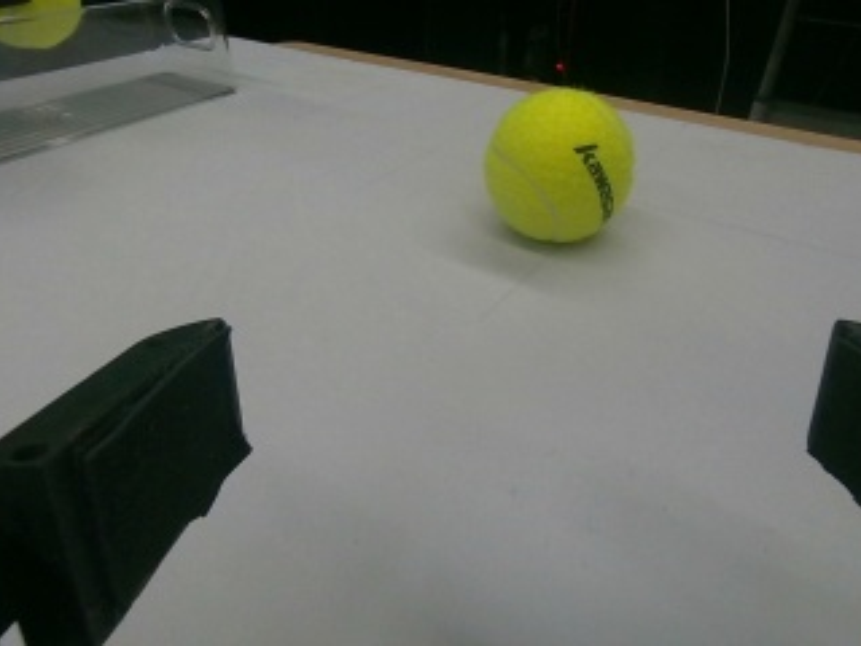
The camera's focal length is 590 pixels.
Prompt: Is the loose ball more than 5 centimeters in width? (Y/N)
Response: Y

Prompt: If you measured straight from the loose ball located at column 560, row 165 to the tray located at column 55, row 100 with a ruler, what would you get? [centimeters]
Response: 32.4

